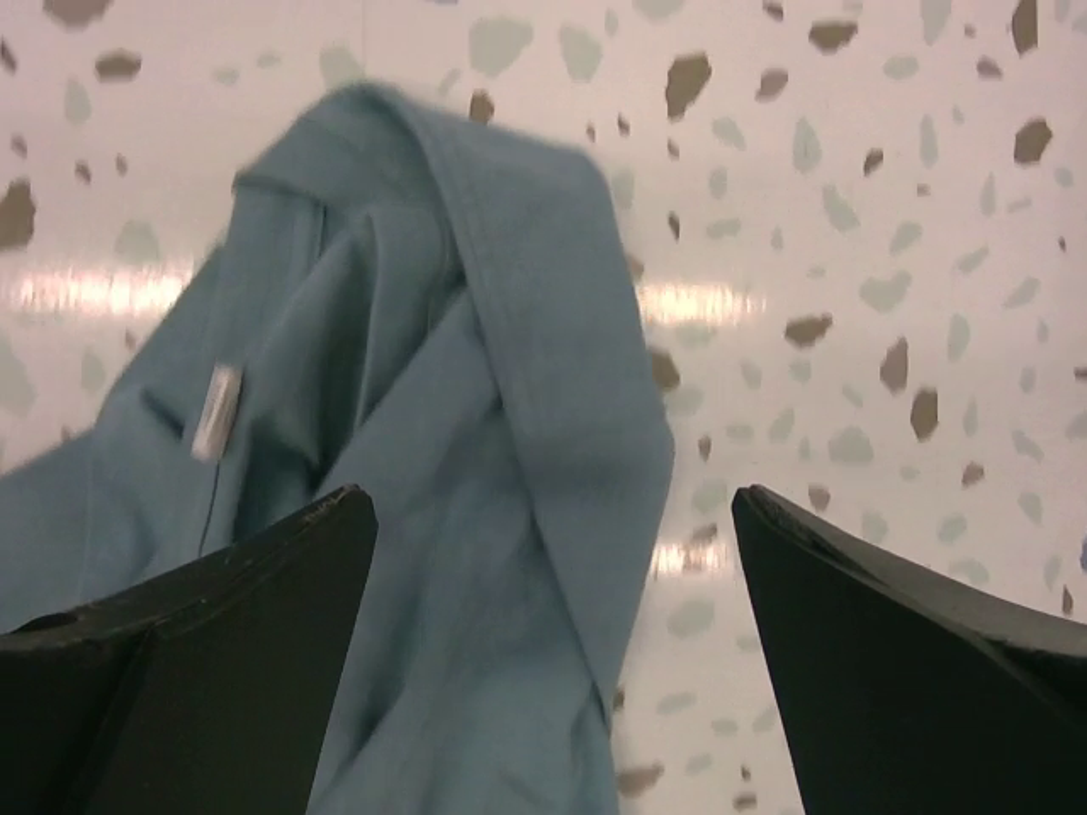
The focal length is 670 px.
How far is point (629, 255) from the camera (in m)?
0.240
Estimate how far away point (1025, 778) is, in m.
0.061
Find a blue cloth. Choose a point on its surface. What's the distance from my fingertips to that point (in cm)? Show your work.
Where the fingertips would meet: pixel (550, 498), depth: about 14.9 cm
Blue cloth: pixel (416, 296), depth: about 21.0 cm
Ahead = object depth - fingertip depth = 21.0 - 14.9 = 6.1 cm
Right of the fingertips: about -4.3 cm
Down from the fingertips: about -5.6 cm
Total distance = sqrt(ahead^2 + right^2 + down^2) = sqrt(6.1^2 + (-4.3)^2 + (-5.6)^2) = 9.3 cm
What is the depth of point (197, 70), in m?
0.214
